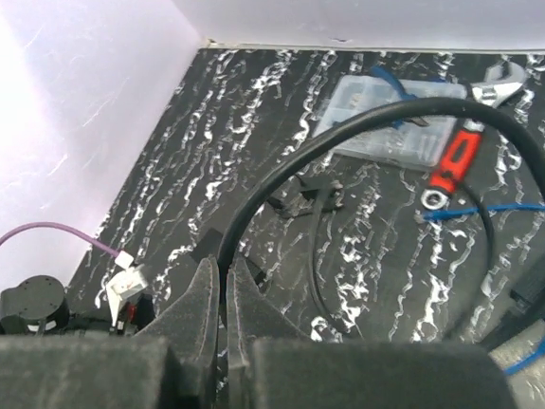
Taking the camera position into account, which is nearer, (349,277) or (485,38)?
(349,277)

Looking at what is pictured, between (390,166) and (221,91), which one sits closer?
(390,166)

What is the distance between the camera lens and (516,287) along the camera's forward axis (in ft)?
1.68

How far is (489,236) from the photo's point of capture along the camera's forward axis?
57.0cm

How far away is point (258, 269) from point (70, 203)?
482 millimetres

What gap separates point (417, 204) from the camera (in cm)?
63.1

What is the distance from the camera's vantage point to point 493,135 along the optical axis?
628 millimetres

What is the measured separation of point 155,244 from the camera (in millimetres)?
817

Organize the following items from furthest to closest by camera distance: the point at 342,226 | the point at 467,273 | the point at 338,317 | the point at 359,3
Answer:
the point at 359,3 → the point at 342,226 → the point at 338,317 → the point at 467,273

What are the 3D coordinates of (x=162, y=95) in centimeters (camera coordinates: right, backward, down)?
(-27.4, -100.1, -27.0)

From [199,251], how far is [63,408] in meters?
0.72

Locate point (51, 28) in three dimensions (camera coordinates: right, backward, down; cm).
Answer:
(-42.9, -75.7, -34.1)

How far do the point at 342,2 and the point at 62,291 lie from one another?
64.9 centimetres

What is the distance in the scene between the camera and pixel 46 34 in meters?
0.75

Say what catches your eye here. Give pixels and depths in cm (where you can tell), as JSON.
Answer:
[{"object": "red-handled wrench", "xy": [457, 159], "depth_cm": 62.1}, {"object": "clear parts box", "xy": [368, 144]}]

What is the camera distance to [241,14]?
0.89 metres

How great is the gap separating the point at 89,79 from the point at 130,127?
0.15m

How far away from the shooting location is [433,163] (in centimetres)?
62.5
